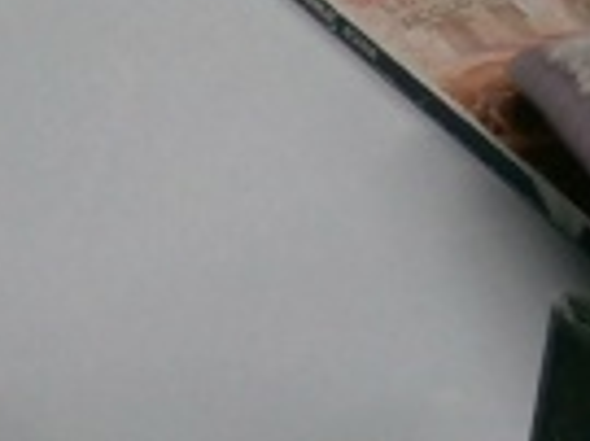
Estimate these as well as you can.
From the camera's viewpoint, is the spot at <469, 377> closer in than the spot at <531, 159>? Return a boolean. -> True
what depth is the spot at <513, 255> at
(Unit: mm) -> 199 mm
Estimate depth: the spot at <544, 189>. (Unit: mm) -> 209 mm
